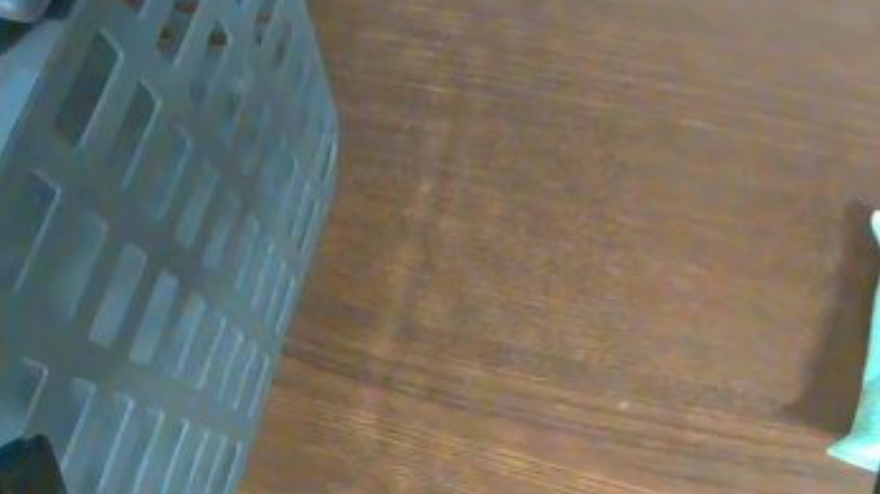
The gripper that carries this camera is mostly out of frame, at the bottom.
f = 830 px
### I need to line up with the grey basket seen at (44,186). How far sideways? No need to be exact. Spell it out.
left ninety-five millimetres

